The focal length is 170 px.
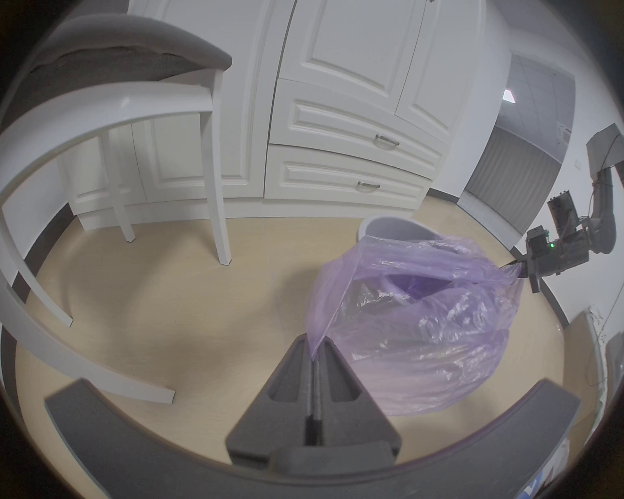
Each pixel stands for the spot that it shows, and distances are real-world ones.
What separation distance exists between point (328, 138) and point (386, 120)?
0.22 m

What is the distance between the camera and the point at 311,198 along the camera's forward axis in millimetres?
607

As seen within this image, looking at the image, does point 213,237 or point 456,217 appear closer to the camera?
point 213,237

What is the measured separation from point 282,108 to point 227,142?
17.8 centimetres

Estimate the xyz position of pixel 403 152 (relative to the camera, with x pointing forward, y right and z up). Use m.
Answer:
(0.554, 0.360, 0.382)

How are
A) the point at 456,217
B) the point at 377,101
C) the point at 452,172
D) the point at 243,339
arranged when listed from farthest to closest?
the point at 452,172
the point at 456,217
the point at 377,101
the point at 243,339

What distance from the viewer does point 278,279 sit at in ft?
1.40

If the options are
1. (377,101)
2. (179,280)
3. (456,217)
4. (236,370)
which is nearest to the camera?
(236,370)

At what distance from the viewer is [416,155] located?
575 millimetres

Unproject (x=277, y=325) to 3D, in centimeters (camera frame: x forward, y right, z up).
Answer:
(33.4, -7.4, -16.1)

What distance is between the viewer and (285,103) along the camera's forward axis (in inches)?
14.16

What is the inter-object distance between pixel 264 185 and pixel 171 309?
1.437 ft

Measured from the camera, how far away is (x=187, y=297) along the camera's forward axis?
0.33m

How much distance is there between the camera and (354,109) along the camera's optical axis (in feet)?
1.34

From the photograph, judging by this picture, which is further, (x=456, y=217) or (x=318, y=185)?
(x=456, y=217)

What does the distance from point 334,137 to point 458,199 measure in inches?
93.17

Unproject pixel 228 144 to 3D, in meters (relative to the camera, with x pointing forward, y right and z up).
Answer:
(0.394, -0.232, 0.295)

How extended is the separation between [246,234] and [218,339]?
332 millimetres

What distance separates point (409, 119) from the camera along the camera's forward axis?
0.46m

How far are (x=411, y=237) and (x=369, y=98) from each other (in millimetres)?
453

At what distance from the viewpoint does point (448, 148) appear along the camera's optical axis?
0.58m

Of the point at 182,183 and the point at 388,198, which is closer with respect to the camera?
the point at 182,183

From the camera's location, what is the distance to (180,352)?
0.24 metres
